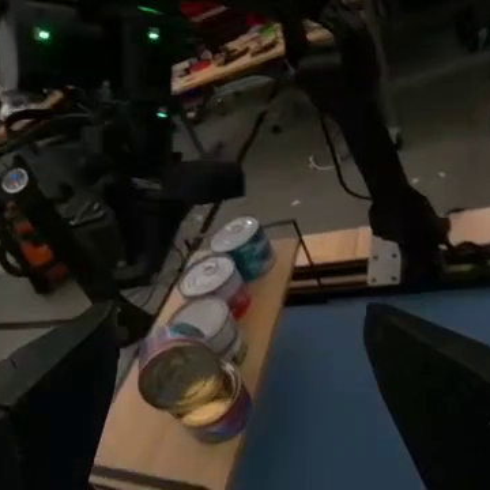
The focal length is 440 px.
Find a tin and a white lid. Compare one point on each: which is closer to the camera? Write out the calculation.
Tin: at (240, 240), depth ≈ 62.6 cm
White lid: at (204, 312), depth ≈ 53.7 cm
Compare the depths: 53.7 < 62.6
Closer: white lid
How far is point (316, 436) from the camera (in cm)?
58.1
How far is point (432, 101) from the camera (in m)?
2.885
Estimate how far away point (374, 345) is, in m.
0.103
